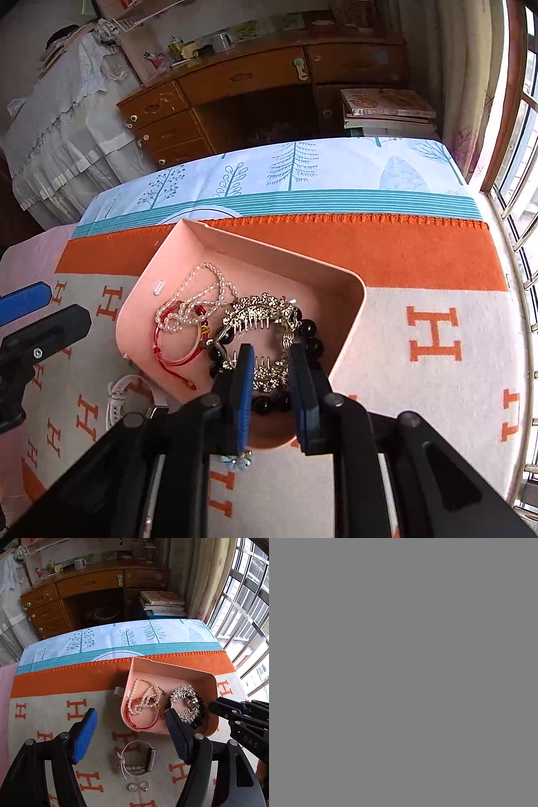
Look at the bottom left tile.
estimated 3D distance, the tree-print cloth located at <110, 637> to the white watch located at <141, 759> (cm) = 30.3
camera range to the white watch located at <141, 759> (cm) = 18.6
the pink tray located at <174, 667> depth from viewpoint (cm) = 23.9
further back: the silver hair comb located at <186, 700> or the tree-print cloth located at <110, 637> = tree-print cloth
